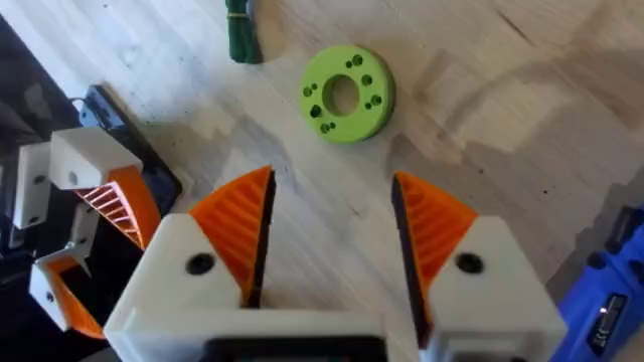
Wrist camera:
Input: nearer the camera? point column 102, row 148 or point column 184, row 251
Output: Point column 184, row 251
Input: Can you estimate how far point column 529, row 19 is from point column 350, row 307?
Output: 318 mm
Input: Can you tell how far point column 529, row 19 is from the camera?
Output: 272 mm
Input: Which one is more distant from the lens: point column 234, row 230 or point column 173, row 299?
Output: Point column 234, row 230
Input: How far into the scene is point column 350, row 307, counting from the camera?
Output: 405 mm
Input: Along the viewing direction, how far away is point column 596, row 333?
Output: 260 mm
